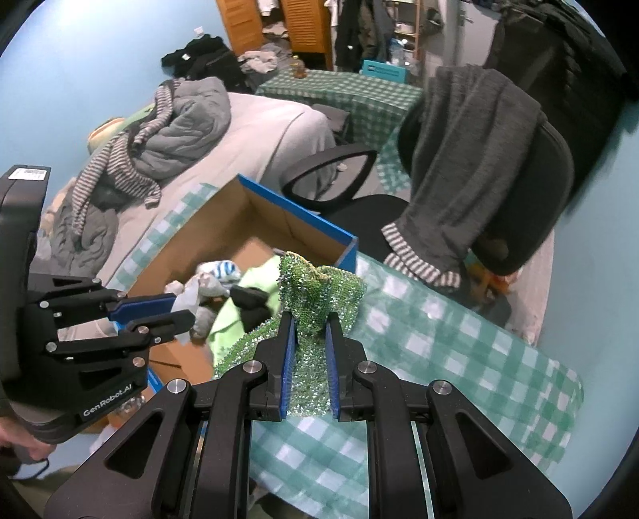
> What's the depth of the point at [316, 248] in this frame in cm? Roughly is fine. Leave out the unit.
38
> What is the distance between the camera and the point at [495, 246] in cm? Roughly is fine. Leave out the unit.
44
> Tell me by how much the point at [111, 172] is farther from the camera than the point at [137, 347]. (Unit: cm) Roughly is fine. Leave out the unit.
70
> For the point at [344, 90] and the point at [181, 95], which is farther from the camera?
point at [344, 90]
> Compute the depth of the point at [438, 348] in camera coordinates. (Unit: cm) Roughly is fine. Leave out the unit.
31
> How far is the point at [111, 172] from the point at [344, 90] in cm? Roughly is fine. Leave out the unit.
143
